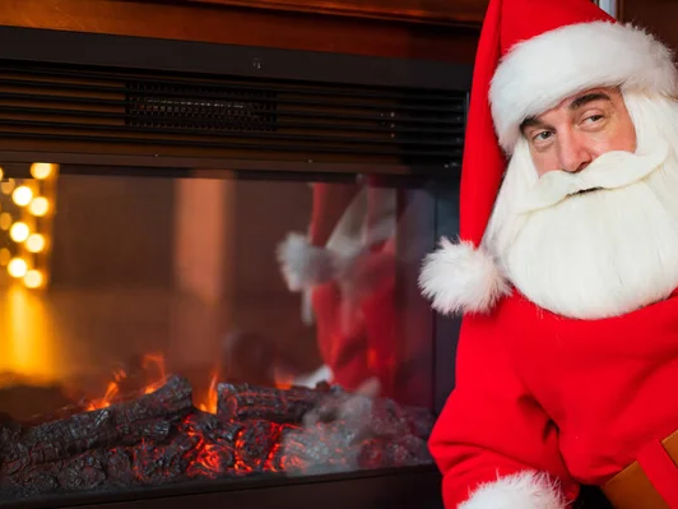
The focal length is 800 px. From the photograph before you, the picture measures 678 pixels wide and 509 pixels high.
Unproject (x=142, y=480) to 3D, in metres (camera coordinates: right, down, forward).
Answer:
(-0.36, 0.41, 1.46)

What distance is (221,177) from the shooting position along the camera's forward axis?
1516 millimetres

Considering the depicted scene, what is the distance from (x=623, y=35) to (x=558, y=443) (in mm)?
633

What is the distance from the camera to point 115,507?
1407 millimetres

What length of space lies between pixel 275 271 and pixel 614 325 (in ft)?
2.35

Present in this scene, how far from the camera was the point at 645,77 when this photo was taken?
47.0 inches

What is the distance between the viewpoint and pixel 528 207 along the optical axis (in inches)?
47.5

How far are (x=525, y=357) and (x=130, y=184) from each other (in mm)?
779

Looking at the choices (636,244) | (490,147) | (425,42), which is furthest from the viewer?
(425,42)

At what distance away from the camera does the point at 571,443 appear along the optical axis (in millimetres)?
1179

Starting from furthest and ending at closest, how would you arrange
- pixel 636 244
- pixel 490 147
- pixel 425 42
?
1. pixel 425 42
2. pixel 490 147
3. pixel 636 244

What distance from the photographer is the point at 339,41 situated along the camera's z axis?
1511 mm

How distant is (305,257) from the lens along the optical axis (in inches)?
64.0

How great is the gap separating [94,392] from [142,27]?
67 centimetres

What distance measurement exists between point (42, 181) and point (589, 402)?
99 centimetres

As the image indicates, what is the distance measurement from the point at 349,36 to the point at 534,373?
2.37 ft

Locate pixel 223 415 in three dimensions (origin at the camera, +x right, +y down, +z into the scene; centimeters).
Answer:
(-22, 31, 155)

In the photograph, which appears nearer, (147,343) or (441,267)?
(441,267)

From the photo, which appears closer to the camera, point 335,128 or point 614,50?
point 614,50

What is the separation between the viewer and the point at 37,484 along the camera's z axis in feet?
4.63

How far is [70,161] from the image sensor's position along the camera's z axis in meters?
1.37

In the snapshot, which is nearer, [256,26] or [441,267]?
[441,267]

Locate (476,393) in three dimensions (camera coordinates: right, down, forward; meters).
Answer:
(0.21, 0.22, 1.25)
